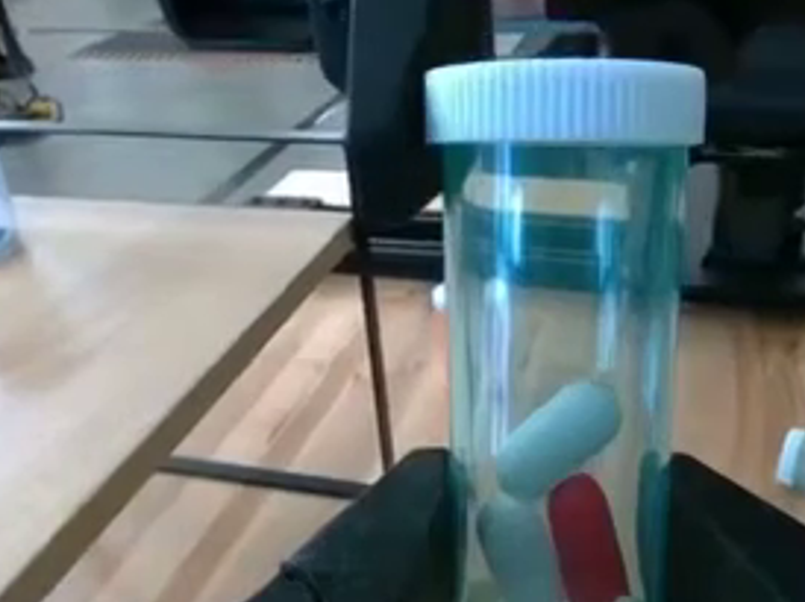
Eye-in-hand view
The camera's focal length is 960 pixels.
What is the longest measurement of the white cap @ x=536, y=101?
Answer:
1.0 inches
